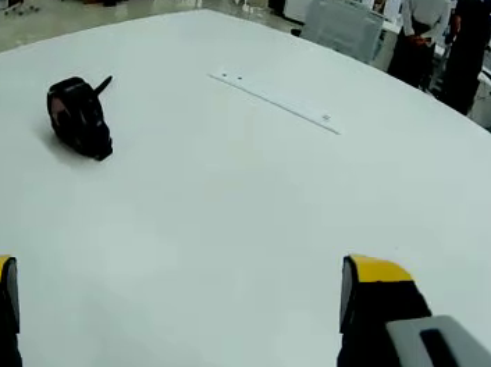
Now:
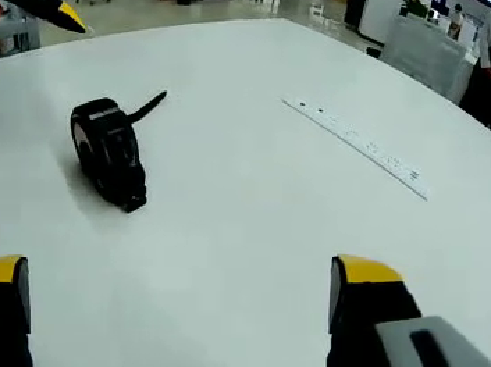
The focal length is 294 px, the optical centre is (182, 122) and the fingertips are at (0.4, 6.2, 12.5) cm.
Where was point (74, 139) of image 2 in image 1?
[50, 112]
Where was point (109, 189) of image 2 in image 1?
[84, 145]
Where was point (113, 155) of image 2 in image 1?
[87, 116]
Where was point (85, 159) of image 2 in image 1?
[61, 126]
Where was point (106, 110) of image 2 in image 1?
[77, 84]
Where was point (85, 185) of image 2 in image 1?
[63, 147]
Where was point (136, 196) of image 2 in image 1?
[105, 147]
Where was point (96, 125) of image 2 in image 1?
[71, 96]
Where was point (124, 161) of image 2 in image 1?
[94, 120]
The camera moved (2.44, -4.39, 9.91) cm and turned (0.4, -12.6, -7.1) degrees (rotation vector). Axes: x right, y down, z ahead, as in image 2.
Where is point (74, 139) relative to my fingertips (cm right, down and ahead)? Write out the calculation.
In image 1: (50, 112)
Lens distortion: too large to triangulate
Estimated depth ≈ 29.5 cm
Right of the camera ≈ -11.4 cm
Down from the camera ≈ 1.8 cm
From the fingertips = (right, down, depth) − fingertips = (-11.4, 1.8, 29.5) − (0.4, 6.2, 12.5) = (-11.8, -4.4, 17.0) cm
Would closing now pinch that exact spot? no
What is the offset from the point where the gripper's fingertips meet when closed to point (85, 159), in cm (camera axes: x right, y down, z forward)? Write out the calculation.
In image 1: (61, 126)
Lens distortion: too large to triangulate
Estimated depth ≈ 28.1 cm
Right of the camera ≈ -9.7 cm
Down from the camera ≈ 3.7 cm
From the fingertips = (right, down, depth) − fingertips = (-9.7, 3.7, 28.1) − (0.4, 6.2, 12.5) = (-10.1, -2.5, 15.6) cm
Would closing now pinch that exact spot? no
